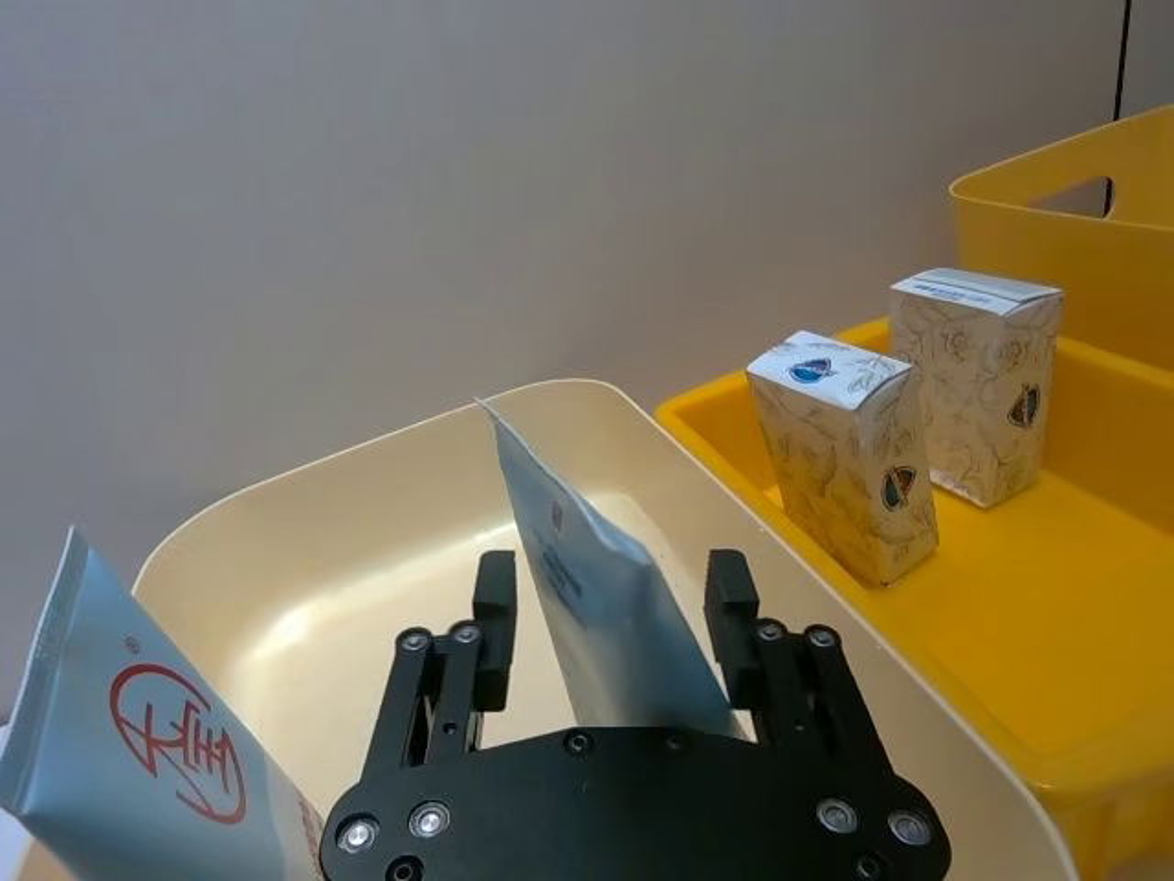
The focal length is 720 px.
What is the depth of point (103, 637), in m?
0.140
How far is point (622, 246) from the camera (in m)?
0.396
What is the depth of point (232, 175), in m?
0.326
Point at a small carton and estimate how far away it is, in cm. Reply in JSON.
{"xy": [837, 402], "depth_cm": 26.8}
